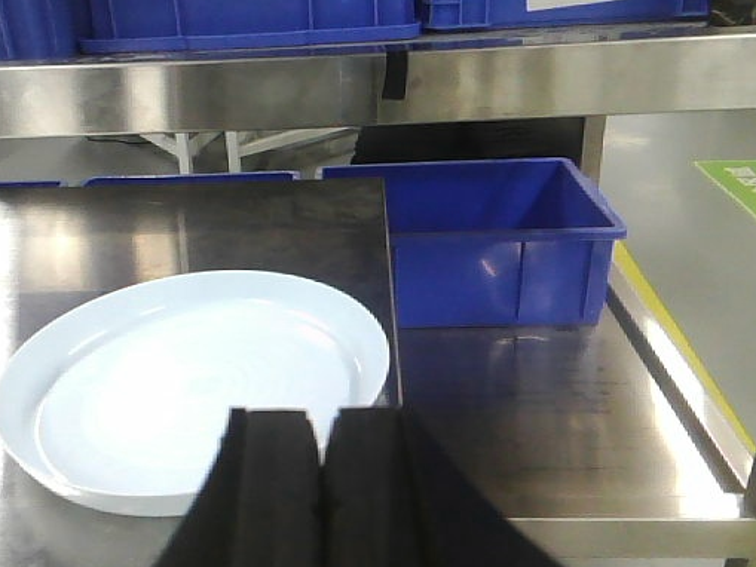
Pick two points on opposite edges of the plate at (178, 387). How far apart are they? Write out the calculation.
True size ~ 17.9 cm
Opposite edges: (20, 463), (357, 301)
Apparent size = sqrt((357 - 20)**2 + (463 - 301)**2) = 374 px
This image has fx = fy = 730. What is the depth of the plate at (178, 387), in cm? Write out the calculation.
Depth = focal length * true size / apparent size = 730 * 17.9 / 374 = 34.9 cm
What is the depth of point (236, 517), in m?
0.09
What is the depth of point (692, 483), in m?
0.78
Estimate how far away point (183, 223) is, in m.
0.55
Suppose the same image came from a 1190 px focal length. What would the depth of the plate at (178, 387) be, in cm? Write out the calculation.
Depth = focal length * true size / apparent size = 1190 * 17.9 / 374 = 57.0 cm
